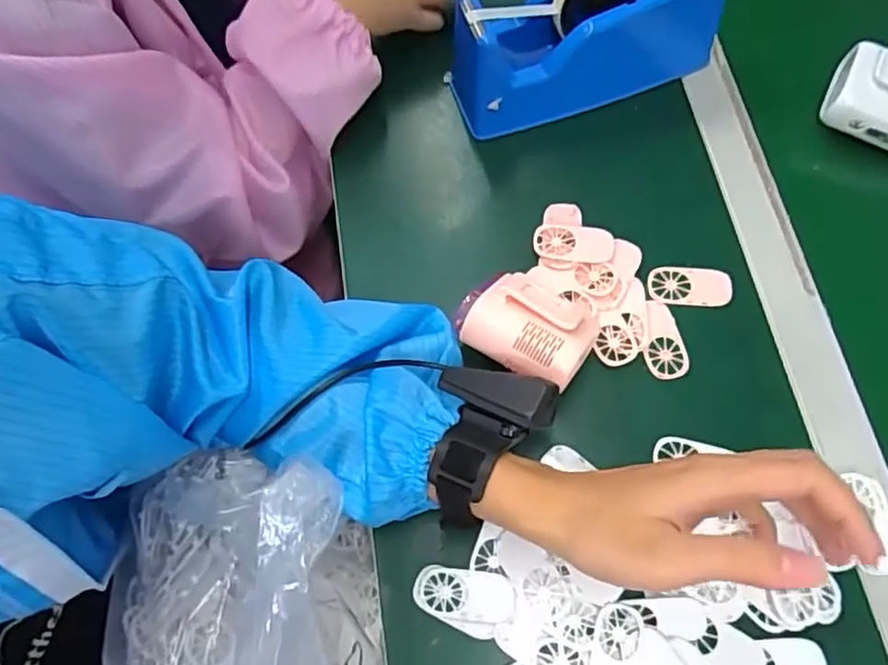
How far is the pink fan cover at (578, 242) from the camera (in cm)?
46.6
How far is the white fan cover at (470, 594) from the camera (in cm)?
39.4
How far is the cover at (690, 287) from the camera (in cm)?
45.6
